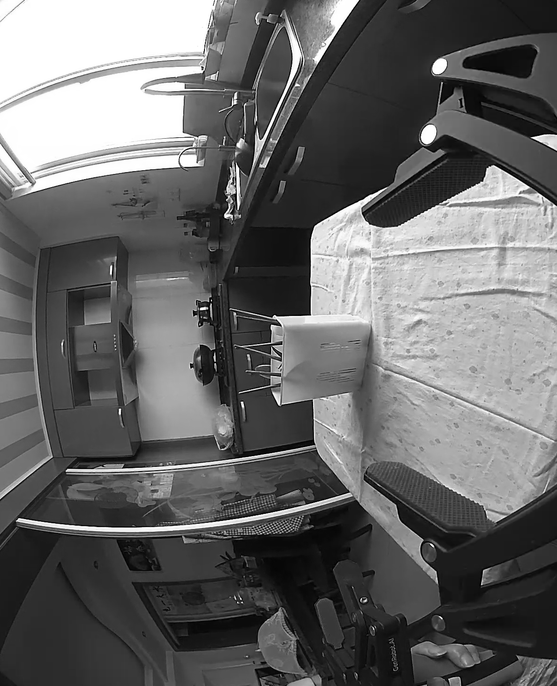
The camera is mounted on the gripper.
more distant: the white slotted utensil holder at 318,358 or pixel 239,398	pixel 239,398
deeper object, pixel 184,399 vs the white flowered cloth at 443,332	pixel 184,399
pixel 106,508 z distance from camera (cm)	118
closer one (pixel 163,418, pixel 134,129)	pixel 134,129
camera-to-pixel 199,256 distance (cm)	246
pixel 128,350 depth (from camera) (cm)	209
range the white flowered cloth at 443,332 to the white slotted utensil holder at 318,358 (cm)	20
